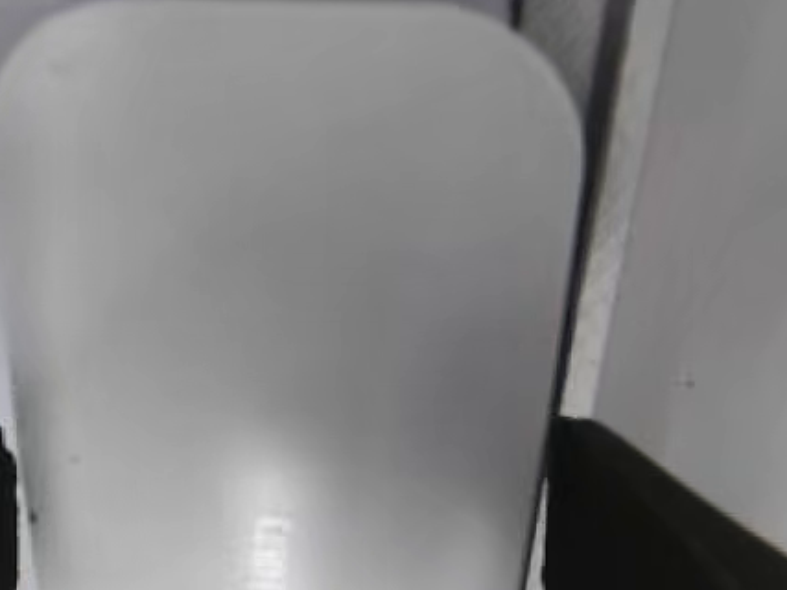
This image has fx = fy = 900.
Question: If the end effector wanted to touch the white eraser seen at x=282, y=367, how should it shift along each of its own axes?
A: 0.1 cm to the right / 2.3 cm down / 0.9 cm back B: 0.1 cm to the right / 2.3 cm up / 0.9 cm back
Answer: B

